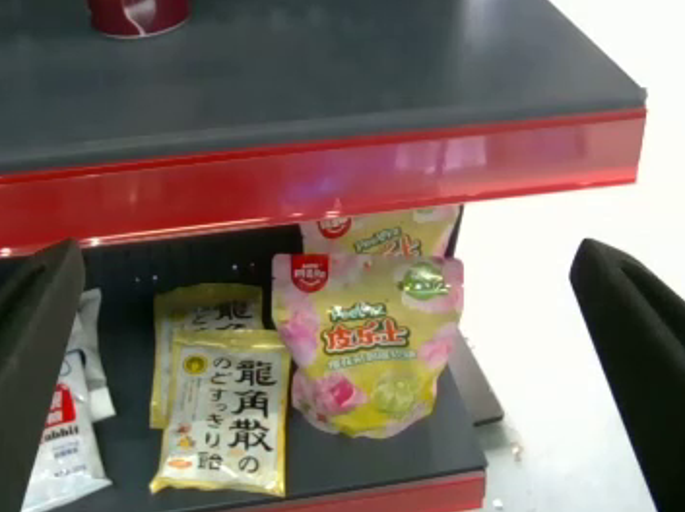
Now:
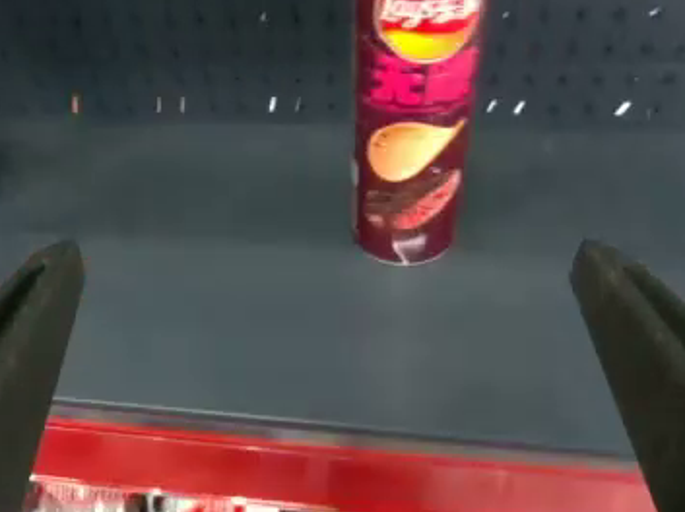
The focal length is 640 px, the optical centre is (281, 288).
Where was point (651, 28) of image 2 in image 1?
out of view
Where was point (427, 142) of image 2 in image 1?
out of view
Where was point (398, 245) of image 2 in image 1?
[130, 12]
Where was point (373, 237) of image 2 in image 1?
[104, 10]
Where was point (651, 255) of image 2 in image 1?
[364, 3]
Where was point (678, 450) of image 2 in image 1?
on the gripper
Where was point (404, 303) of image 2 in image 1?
[142, 60]
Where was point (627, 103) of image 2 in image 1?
out of view
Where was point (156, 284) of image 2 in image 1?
out of view
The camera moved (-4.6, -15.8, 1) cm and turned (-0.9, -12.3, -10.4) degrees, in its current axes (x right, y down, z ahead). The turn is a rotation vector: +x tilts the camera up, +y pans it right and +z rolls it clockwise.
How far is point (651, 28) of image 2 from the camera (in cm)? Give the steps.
Same point in image 1: out of view, so can't triangulate
Depth ≈ 44.3 cm
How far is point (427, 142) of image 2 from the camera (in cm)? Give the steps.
Same point in image 1: out of view, so can't triangulate
Depth ≈ 33.2 cm
